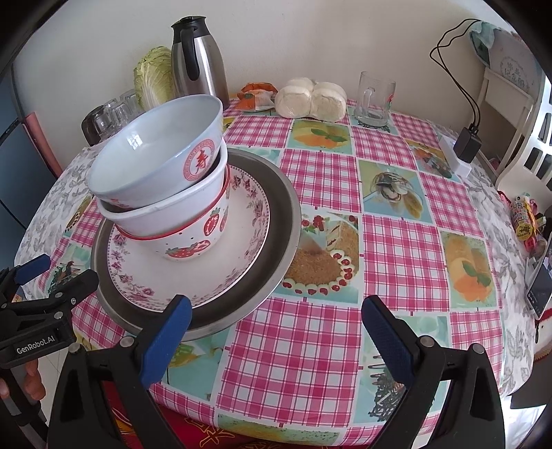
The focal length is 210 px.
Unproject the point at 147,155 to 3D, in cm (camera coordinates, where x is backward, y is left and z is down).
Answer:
(-15.3, 11.3, -7.3)

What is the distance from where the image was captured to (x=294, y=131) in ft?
1.21

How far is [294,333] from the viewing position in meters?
0.19

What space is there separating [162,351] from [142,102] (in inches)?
25.16

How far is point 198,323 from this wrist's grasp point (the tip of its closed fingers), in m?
0.06

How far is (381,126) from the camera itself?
0.40 m

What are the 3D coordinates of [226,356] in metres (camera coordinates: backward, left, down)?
(-0.176, 0.046, 0.114)

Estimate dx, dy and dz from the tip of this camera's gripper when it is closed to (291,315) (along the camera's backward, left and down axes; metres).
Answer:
(-0.070, -0.015, 0.041)

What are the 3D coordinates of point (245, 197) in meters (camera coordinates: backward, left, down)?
(-0.229, 0.033, -0.045)

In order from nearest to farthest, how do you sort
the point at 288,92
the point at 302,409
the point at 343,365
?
the point at 302,409 < the point at 343,365 < the point at 288,92

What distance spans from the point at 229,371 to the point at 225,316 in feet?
0.24

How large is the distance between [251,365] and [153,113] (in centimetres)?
25.3

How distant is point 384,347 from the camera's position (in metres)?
0.08

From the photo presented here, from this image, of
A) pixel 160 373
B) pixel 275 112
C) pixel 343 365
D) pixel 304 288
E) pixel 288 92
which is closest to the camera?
pixel 160 373

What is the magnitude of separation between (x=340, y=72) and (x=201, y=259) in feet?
1.98

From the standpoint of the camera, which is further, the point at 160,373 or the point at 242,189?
the point at 242,189

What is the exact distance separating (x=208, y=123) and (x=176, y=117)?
0.139ft

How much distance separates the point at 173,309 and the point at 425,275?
0.26 meters

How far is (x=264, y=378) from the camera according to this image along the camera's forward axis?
0.16m

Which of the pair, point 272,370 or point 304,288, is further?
point 304,288

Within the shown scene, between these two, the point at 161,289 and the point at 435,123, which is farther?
the point at 435,123

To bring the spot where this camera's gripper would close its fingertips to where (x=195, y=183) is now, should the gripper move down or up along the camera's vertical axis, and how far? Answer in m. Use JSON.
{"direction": "up", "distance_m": 0.071}

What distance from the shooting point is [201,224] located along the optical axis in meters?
0.15

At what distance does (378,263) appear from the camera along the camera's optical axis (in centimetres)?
22.4

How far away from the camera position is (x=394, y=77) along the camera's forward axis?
40.3cm

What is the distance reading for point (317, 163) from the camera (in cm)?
31.9

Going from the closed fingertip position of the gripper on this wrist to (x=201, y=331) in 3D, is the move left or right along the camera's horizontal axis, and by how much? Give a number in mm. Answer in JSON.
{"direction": "left", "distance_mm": 53}
